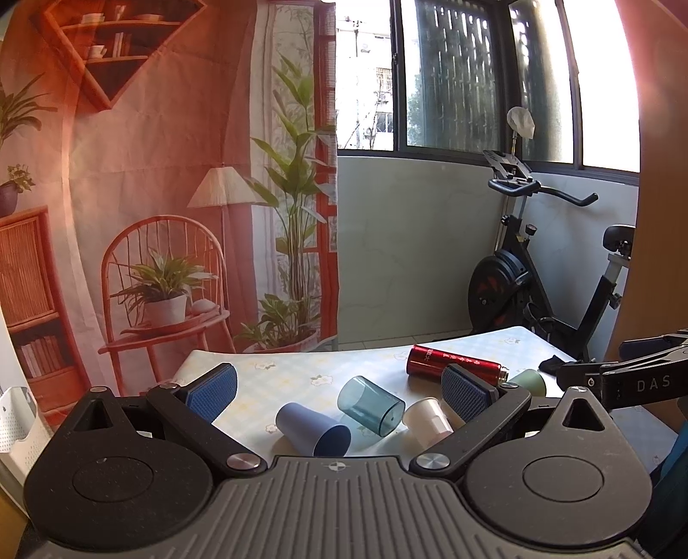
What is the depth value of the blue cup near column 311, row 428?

About 38.9 cm

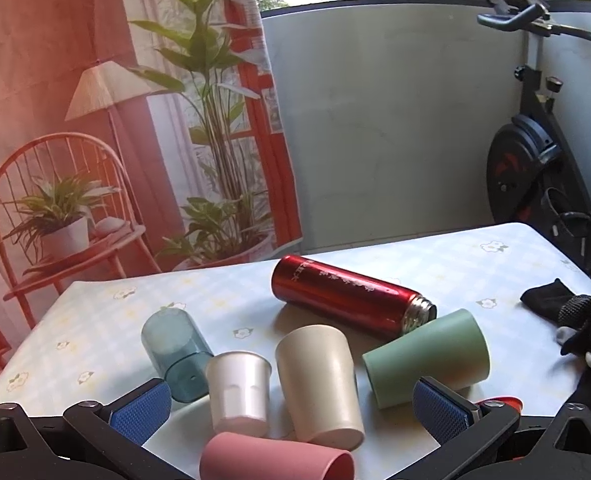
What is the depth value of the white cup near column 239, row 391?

About 28.9 cm

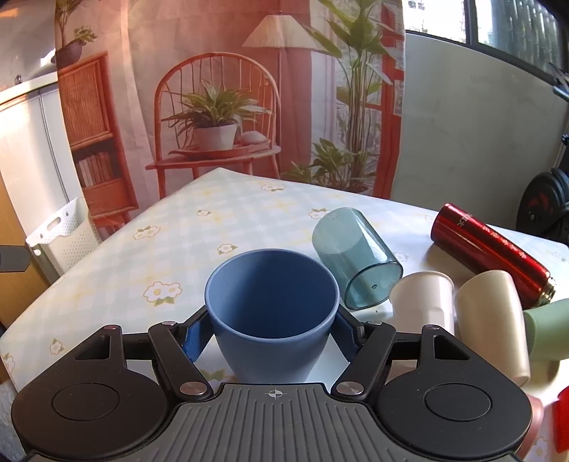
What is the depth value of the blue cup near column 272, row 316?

About 15.5 cm

